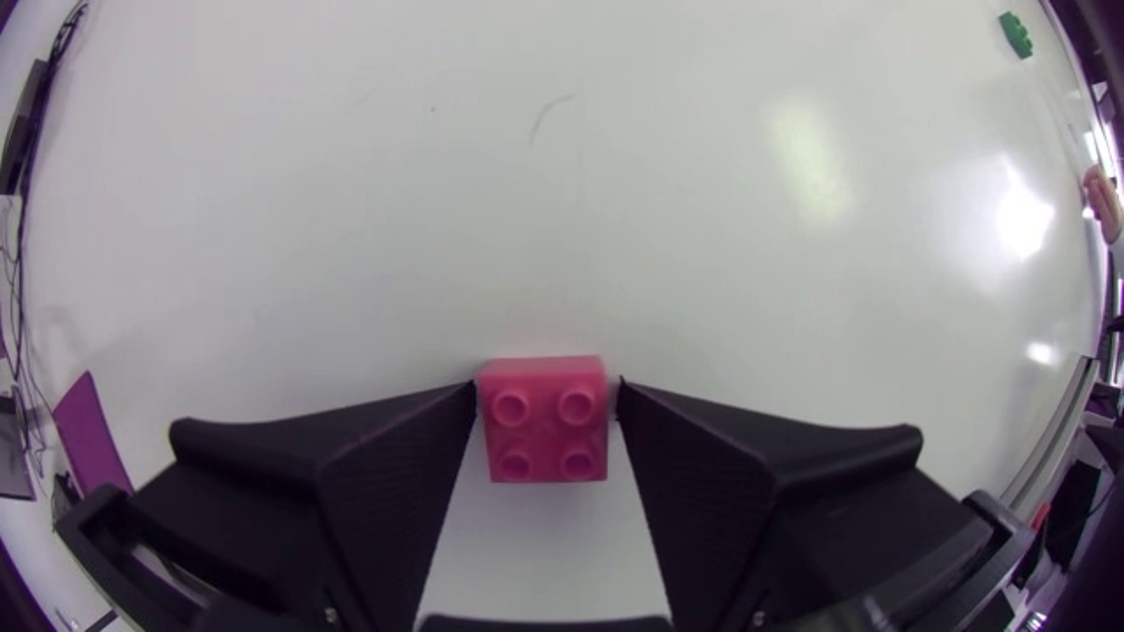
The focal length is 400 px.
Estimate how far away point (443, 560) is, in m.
0.121
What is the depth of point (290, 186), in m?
0.117
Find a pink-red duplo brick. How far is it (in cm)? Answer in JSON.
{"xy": [547, 418], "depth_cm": 9.2}
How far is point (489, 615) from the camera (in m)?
0.122
